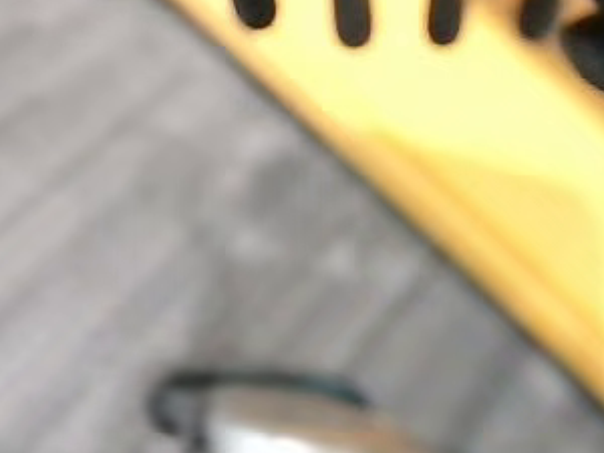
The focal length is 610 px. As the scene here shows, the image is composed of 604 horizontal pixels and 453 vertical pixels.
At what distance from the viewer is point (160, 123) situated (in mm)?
618

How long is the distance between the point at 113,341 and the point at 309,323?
0.172m

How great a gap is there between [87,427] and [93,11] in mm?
396

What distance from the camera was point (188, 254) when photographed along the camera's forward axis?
23.39 inches

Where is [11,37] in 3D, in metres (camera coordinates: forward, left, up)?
(0.620, 0.282, 0.187)

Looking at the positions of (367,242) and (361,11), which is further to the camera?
(367,242)

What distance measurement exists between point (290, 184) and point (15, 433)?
0.311 meters

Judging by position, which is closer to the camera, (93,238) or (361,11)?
(361,11)

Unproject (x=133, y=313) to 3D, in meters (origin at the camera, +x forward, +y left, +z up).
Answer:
(0.578, 0.147, -0.075)

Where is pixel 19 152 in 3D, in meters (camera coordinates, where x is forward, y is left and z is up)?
(0.596, 0.259, 0.071)

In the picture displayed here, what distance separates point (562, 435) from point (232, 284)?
13.89 inches

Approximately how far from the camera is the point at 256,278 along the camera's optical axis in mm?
596

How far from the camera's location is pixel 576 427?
600 millimetres

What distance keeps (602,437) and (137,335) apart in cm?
45.6

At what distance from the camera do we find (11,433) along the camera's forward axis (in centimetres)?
54.9

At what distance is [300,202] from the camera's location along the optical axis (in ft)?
2.025

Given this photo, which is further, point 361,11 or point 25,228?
point 25,228

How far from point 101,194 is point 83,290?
0.089 m

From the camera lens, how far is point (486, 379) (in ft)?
1.972

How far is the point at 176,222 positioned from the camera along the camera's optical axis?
60.0 cm

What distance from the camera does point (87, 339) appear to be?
1.867ft
